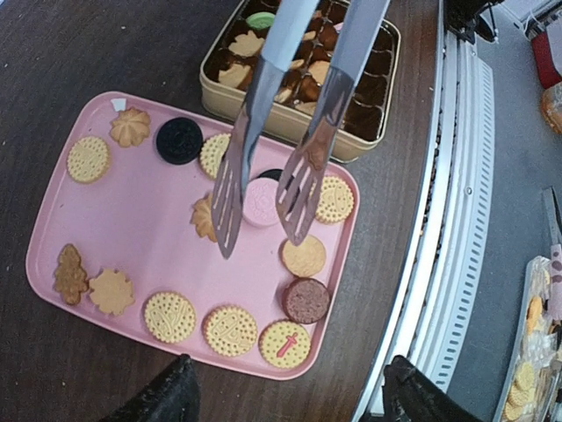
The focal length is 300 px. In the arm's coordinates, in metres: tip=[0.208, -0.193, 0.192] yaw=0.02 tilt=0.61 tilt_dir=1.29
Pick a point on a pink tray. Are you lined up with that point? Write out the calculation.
Pink tray: pixel (126, 220)
Spot straight below the gripper: (253, 306)
Error right in the image ~ -0.124 m
Error up in the image ~ 0.077 m
Image right, in the arm's axes = (cos(yaw), sin(yaw)) = (cos(0.02), sin(0.02)) = (1.000, 0.020)
Image up, in the arm's axes = (-sin(yaw), cos(yaw)) = (-0.020, 1.000)
Move = error right * image right + error up * image up = -0.124 * (1.000, 0.020) + 0.077 * (-0.020, 1.000) = (-0.126, 0.075) m
Goal = tip + move = (0.208, -0.193) + (-0.126, 0.075) = (0.082, -0.118) m
Distance to move = sqrt((-0.126)**2 + 0.075**2) = 0.147 m
Lined up (within 0.02 m)? 0.147 >= 0.02, so no
